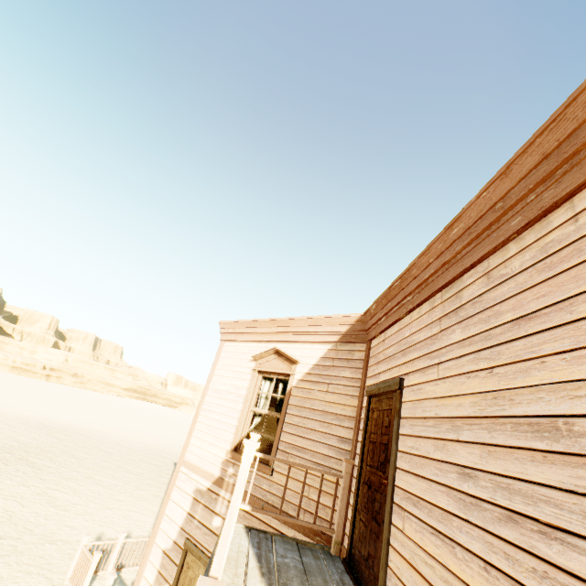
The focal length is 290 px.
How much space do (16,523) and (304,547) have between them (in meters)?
11.6

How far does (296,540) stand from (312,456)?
116 cm

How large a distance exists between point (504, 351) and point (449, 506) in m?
1.21

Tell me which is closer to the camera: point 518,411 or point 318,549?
point 518,411

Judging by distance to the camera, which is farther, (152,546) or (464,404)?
(152,546)

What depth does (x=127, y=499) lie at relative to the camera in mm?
14039

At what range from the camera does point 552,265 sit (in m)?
1.80

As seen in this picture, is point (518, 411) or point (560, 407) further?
point (518, 411)

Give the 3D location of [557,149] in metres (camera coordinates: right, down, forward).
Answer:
(1.67, -0.91, 1.86)

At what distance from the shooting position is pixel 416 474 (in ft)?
8.73

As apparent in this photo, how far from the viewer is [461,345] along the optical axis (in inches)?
98.1

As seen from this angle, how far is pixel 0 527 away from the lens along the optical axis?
914cm

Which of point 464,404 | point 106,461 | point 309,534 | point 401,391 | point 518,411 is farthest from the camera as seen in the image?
point 106,461

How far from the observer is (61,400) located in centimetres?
4544

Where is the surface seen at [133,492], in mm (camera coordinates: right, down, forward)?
(-8278, 10317, 15180)

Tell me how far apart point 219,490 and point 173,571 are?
1.63 meters

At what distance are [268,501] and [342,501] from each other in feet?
5.18

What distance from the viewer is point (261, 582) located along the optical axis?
2740 millimetres

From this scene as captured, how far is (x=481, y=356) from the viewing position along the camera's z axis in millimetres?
2219

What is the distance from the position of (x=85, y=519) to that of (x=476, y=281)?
605 inches

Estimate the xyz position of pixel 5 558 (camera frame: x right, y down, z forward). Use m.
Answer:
(-7.71, 7.12, 7.84)

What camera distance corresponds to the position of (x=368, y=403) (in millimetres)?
4320

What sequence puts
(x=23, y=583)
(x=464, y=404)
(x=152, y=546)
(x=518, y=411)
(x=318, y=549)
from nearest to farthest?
(x=518, y=411), (x=464, y=404), (x=318, y=549), (x=152, y=546), (x=23, y=583)
